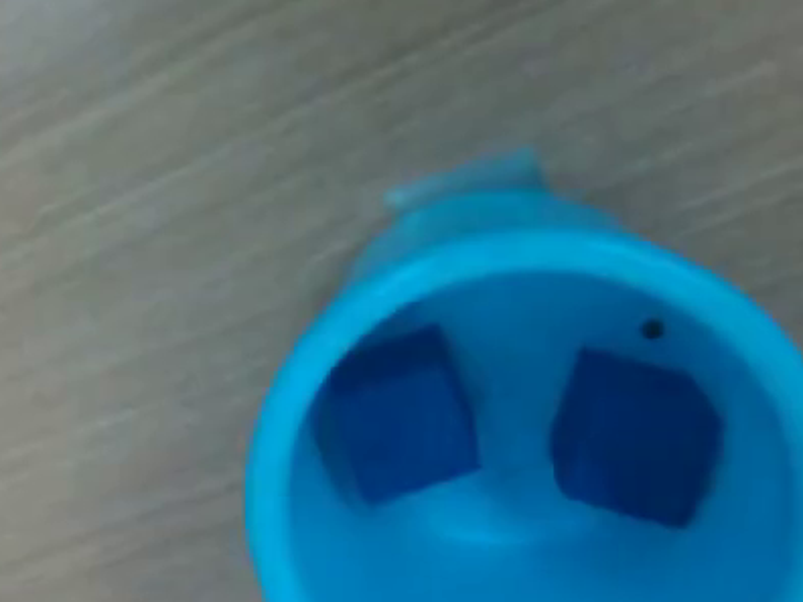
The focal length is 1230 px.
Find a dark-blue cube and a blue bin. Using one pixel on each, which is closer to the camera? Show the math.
Dark-blue cube: pixel (639, 428), depth ~ 25.3 cm
Blue bin: pixel (477, 580), depth ~ 27.9 cm
Depths: 25.3 < 27.9
Answer: dark-blue cube
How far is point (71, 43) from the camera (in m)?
0.272
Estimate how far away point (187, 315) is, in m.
0.286
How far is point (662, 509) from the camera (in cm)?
25.4
